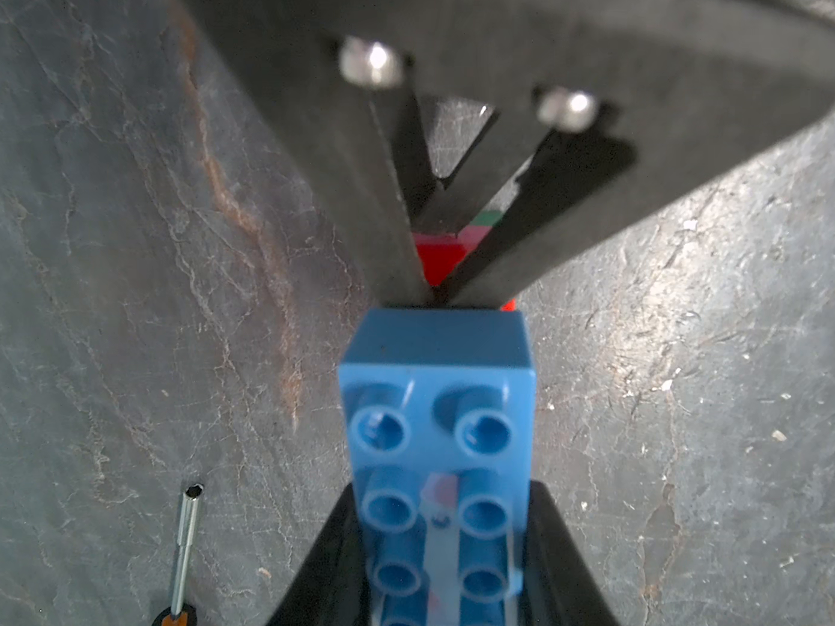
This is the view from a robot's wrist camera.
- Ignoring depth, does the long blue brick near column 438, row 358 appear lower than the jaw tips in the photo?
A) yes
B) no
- B
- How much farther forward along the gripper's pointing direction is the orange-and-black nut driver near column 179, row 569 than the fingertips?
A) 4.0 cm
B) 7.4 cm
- B
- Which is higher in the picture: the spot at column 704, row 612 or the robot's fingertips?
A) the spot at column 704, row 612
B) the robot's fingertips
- B
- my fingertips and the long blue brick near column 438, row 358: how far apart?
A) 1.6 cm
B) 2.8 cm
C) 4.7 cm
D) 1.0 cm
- C
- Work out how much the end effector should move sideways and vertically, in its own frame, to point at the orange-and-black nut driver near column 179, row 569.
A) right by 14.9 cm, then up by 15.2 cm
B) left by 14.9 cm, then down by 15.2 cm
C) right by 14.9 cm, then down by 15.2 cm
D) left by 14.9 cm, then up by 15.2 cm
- B
